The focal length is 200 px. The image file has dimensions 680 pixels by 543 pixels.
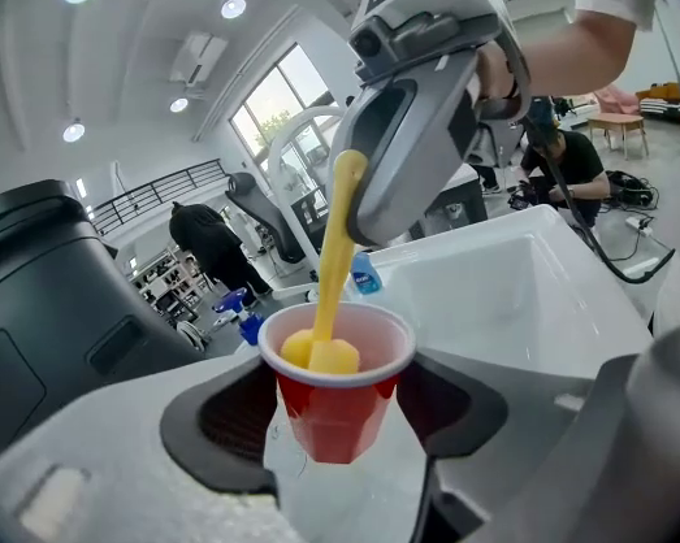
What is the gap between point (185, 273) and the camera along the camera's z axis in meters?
4.219

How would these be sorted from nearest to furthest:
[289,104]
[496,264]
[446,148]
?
[446,148] → [496,264] → [289,104]

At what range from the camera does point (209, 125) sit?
14.328 feet

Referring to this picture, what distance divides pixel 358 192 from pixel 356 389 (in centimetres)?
8.1

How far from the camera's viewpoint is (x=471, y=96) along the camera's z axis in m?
0.058

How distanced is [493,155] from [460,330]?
38.5 cm

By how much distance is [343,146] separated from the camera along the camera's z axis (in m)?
0.105

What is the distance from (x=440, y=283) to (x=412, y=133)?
1.302 feet

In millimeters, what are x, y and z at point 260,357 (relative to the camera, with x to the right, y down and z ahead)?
(-39, 44, 90)

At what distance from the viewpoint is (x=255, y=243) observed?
15.531 feet

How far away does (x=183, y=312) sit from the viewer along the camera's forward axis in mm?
3247

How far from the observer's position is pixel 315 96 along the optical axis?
3688 mm

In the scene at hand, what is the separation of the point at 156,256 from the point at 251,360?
590.8 cm

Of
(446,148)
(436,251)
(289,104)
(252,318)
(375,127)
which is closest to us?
(446,148)

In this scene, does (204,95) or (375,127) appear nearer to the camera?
(375,127)

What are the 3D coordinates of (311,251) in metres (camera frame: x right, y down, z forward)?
(-0.041, -0.029, 0.278)

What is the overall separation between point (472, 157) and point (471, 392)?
0.145m

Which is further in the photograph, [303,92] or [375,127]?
[303,92]

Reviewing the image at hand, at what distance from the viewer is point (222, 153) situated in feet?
16.509

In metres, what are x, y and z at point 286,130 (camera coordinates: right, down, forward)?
(-0.072, -0.191, 0.222)

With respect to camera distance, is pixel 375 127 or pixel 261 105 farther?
pixel 261 105

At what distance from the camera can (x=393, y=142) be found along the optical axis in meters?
0.070
